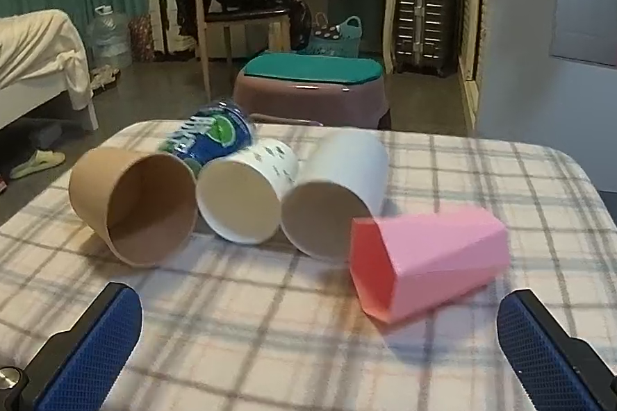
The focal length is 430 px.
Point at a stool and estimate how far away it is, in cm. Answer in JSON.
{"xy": [277, 85], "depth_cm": 85.9}
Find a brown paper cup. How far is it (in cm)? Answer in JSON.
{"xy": [138, 204], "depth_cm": 36.3}
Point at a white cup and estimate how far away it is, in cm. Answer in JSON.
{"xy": [242, 189], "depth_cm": 32.1}
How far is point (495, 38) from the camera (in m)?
1.15
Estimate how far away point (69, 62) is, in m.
1.54
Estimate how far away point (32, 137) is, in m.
1.64
